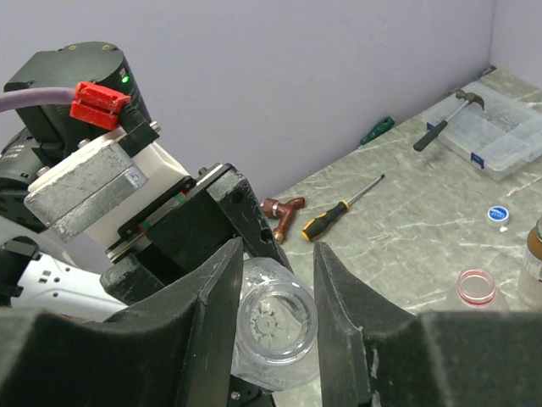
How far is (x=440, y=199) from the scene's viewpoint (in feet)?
2.060

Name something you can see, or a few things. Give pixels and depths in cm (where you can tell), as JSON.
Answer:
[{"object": "hammer", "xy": [434, 135], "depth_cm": 65.6}, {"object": "short red-ringed bottle", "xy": [477, 288], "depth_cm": 30.4}, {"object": "clear parts box", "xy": [494, 127]}, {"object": "small blue-white disc", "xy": [499, 214], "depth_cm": 55.6}]

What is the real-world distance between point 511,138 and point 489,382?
0.709 metres

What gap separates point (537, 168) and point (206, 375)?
2.259ft

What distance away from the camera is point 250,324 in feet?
0.560

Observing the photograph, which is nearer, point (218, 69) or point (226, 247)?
point (226, 247)

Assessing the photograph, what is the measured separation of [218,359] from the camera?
0.346 ft

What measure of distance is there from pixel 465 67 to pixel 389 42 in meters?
0.222

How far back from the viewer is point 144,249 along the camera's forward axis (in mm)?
206

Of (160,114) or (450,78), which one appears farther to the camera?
(450,78)

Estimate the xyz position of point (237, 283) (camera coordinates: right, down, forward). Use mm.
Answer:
(-12, 29, 135)

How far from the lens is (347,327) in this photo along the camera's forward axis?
64mm

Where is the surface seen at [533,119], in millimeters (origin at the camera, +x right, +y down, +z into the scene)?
(460, -148, 612)

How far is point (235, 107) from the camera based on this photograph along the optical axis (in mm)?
674

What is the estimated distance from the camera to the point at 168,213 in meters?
0.203

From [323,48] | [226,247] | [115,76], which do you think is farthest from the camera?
[323,48]

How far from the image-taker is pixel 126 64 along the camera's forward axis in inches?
8.71

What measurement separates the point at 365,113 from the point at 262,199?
0.291m
